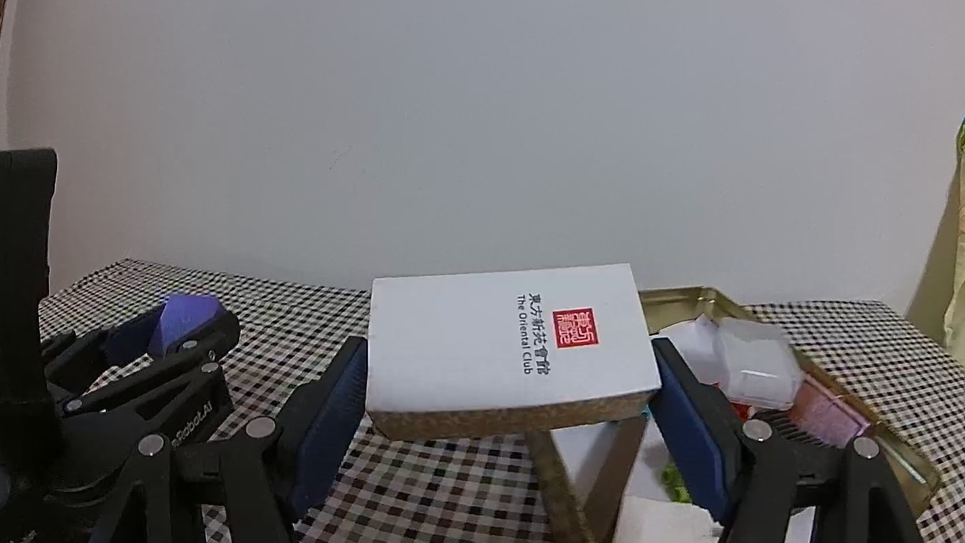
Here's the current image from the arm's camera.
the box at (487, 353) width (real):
4.2 centimeters
